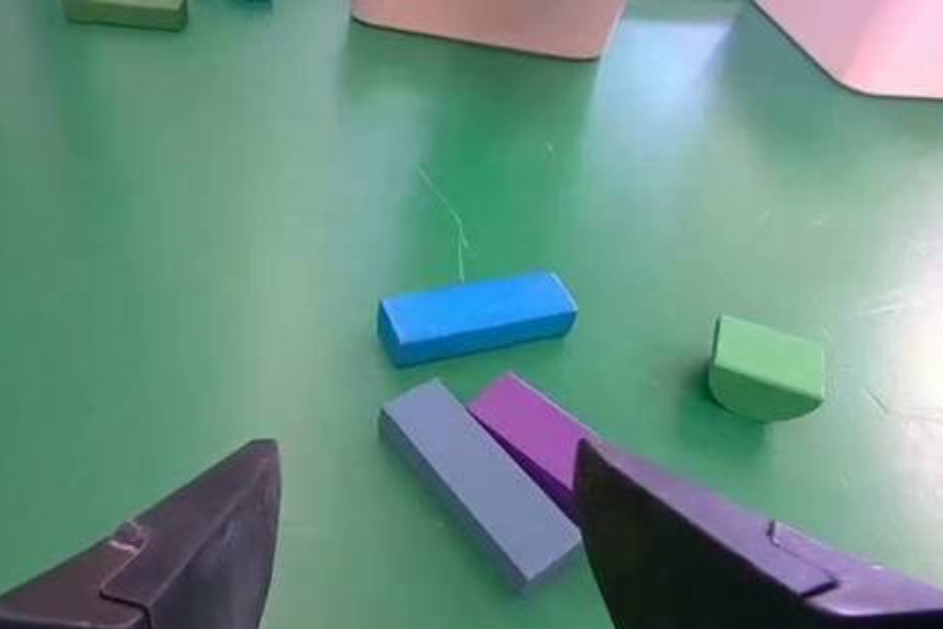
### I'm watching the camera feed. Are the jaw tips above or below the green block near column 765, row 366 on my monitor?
Below.

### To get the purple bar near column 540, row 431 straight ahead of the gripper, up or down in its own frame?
Down.

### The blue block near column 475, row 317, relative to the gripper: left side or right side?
Right.

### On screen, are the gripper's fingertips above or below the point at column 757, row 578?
Above.

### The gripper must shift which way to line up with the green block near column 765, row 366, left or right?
Right.

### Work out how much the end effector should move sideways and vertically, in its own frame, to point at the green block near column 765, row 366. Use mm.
Right 128 millimeters and down 29 millimeters.

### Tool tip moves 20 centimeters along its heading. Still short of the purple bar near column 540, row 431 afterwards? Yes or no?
No.

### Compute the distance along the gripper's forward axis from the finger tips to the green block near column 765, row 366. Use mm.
126 millimeters.

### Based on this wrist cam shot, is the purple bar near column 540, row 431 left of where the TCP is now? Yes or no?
No.

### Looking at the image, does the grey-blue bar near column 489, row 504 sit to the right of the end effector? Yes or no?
Yes.

